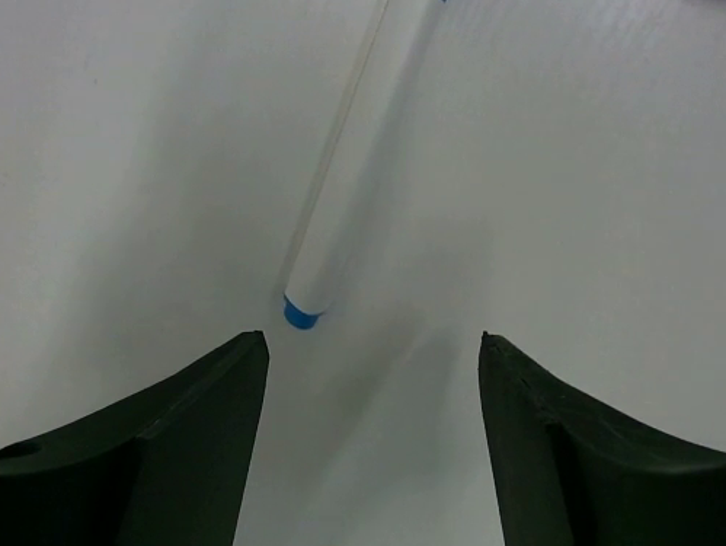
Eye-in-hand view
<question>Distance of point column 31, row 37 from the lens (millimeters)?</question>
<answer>136 millimeters</answer>
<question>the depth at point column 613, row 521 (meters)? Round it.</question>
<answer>0.06 meters</answer>
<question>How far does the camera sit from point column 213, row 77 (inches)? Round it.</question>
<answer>6 inches</answer>
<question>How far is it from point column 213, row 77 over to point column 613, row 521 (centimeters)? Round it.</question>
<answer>13 centimeters</answer>
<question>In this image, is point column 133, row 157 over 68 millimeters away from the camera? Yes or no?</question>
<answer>yes</answer>
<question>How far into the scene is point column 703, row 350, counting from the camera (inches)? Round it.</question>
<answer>7 inches</answer>
